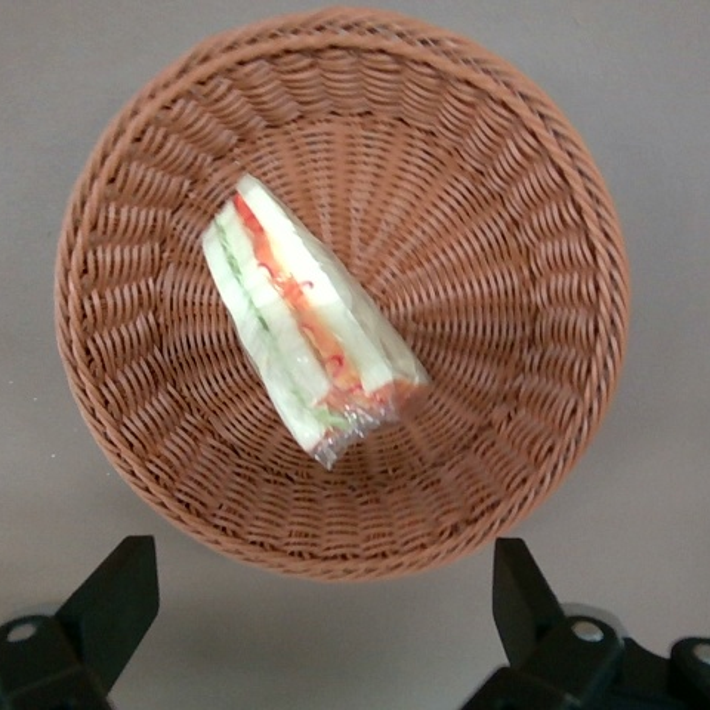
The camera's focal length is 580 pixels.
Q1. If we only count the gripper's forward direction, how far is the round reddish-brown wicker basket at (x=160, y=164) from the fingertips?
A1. Still 6.0 inches.

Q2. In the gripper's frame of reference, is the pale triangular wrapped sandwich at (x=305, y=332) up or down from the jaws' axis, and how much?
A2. You need 2.0 inches up.

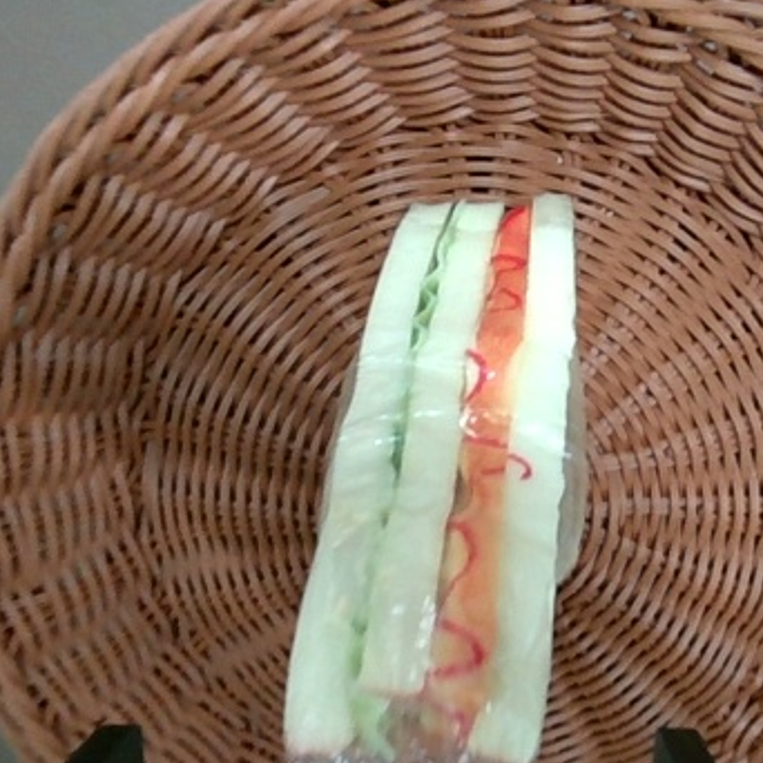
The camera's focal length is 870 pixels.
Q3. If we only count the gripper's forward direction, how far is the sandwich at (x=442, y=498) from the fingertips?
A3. Still 0.9 inches.

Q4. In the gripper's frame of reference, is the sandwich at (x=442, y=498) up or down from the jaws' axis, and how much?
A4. You need 1.7 inches up.

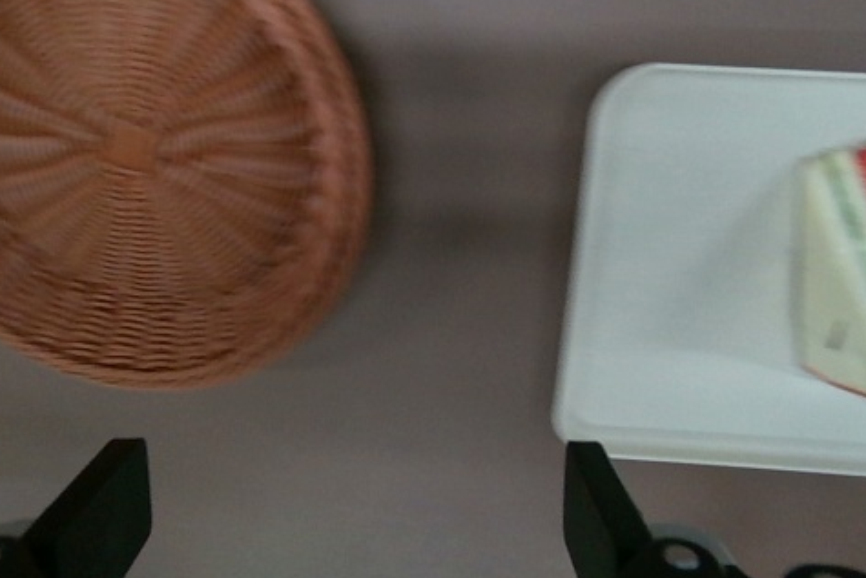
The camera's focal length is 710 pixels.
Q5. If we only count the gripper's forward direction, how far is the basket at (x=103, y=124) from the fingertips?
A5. Still 10.7 inches.

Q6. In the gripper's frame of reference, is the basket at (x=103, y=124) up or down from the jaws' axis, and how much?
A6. You need 2.6 inches up.

